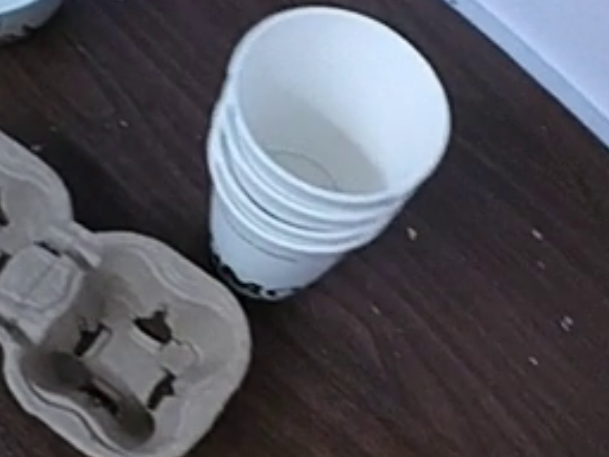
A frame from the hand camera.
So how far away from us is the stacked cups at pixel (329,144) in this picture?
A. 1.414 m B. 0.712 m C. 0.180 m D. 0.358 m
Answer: D
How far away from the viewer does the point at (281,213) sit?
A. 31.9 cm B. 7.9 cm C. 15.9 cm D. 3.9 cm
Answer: A
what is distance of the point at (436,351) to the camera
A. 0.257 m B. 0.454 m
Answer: B
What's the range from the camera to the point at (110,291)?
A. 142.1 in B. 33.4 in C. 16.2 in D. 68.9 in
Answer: C
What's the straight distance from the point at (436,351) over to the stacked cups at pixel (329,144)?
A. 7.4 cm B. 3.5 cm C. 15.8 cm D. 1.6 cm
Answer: C
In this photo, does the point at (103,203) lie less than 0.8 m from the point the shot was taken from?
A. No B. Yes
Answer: B
